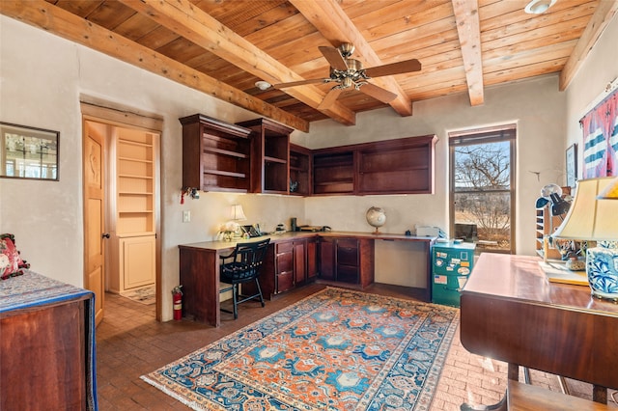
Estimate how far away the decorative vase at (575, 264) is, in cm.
191.0
